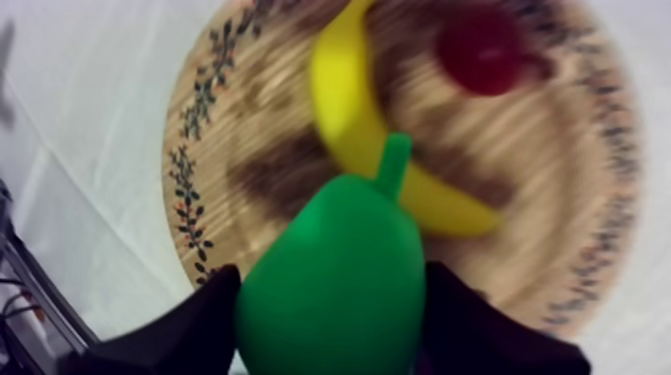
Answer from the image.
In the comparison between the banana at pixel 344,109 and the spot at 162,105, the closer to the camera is the banana at pixel 344,109.
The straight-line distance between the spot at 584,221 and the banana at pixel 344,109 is one hundred fifty-seven millimetres.
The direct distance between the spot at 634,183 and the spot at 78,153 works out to four hundred five millimetres.
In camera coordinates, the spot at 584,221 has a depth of two hundred two millimetres.
